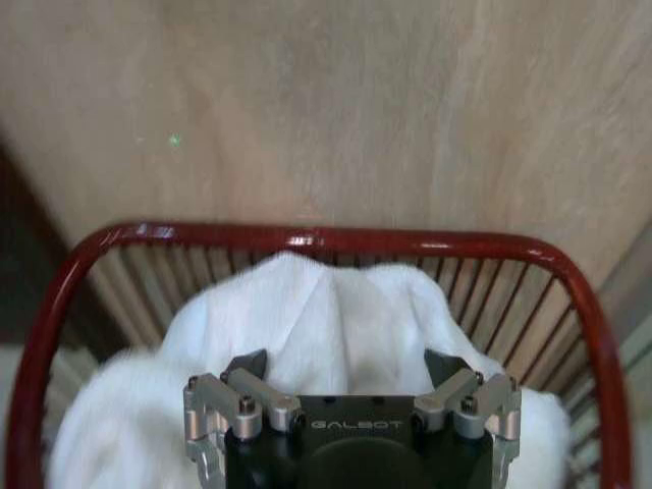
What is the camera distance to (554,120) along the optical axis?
0.204 metres

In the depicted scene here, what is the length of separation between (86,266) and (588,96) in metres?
0.365

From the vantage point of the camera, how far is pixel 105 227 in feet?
0.883

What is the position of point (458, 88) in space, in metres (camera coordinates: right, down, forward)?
(0.077, -0.072, 0.197)

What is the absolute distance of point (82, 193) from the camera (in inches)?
10.21

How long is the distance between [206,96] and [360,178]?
0.356 feet

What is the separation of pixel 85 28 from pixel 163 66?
4.3 cm

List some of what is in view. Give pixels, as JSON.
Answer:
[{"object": "towel", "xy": [307, 316]}]

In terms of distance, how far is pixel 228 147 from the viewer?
0.229 meters

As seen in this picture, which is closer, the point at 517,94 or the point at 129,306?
the point at 517,94

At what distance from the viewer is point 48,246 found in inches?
11.48

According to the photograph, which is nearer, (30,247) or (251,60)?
(251,60)

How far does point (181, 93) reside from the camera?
0.688 feet

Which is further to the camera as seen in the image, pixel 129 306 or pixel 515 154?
pixel 129 306

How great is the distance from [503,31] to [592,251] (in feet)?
0.512

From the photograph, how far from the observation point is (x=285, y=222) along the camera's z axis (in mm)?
262

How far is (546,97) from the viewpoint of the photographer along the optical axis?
19.6 cm

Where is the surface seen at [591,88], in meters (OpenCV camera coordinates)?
(0.153, -0.070, 0.192)
